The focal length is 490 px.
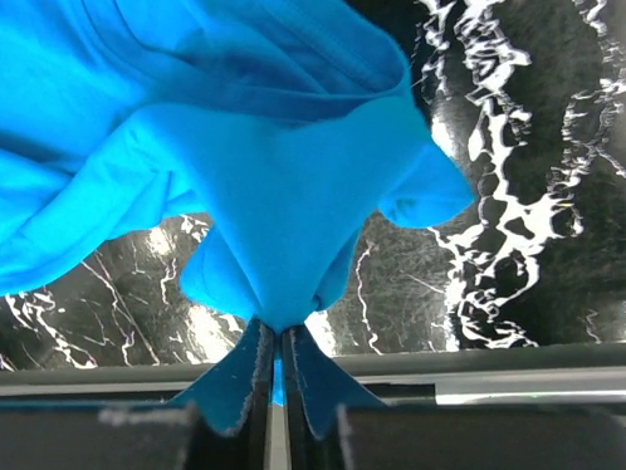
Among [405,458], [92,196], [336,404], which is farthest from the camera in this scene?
[92,196]

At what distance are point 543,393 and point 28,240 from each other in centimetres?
34.6

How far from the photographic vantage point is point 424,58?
22.9cm

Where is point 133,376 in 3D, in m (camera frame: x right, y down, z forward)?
(-0.151, 0.119, 0.400)

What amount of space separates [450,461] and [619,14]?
0.772 ft

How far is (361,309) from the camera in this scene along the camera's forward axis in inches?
12.47

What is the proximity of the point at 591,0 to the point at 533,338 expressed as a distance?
0.618 feet

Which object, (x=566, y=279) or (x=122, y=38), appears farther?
(x=566, y=279)

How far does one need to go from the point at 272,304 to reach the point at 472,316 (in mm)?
205

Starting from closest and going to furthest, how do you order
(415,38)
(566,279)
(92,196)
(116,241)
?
(415,38) → (92,196) → (566,279) → (116,241)

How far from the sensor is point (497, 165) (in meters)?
0.251

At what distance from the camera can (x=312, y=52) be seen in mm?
223

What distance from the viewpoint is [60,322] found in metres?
0.375

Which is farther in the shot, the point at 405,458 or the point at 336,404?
the point at 336,404

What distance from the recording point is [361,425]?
0.039 metres

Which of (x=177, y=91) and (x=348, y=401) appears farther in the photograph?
(x=177, y=91)

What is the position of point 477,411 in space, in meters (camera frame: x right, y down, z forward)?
(0.011, 0.012, 0.035)

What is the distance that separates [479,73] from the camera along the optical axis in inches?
9.03

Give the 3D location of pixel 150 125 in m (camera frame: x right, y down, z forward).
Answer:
(-0.075, -0.050, 0.223)

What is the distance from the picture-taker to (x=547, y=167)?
0.813 ft

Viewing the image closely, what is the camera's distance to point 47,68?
0.248 metres

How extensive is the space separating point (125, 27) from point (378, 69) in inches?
4.86

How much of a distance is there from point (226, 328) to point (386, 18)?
226 millimetres
